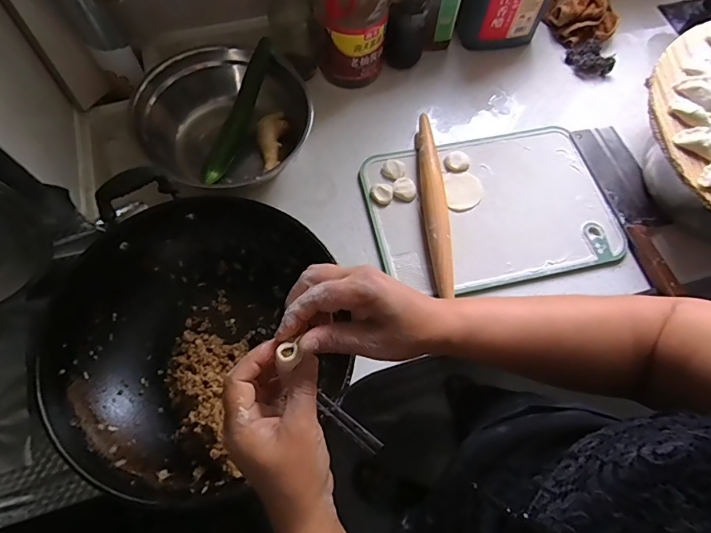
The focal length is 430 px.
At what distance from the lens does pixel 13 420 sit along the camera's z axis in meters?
0.555

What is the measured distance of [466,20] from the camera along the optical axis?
2.577 feet

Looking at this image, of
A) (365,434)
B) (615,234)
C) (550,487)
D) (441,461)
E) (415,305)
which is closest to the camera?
(550,487)

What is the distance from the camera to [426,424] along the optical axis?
5.061ft

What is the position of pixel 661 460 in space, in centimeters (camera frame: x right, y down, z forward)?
(16.3, 10.3, 23.0)

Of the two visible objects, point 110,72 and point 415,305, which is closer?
point 415,305

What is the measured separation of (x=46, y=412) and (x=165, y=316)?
178 millimetres

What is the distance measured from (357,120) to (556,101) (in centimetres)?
36.4

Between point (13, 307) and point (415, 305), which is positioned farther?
point (13, 307)

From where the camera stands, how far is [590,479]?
0.252 meters

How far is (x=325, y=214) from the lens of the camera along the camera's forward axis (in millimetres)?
681

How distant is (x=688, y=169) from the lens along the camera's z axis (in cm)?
58.4

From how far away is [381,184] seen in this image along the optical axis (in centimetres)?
68.8

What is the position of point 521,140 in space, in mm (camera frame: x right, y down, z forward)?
(286, -218, 747)

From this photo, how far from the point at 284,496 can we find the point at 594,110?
2.699 feet

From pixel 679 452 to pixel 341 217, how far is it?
1.712 feet

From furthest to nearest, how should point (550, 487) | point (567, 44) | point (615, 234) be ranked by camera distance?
1. point (567, 44)
2. point (615, 234)
3. point (550, 487)

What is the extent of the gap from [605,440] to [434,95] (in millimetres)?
676

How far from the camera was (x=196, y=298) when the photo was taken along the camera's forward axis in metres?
0.609

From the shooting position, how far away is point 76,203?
1.870ft

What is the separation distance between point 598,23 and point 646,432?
843 millimetres

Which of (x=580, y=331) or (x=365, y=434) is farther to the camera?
(x=365, y=434)

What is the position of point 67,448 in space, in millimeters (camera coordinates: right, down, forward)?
(-298, 188, 448)
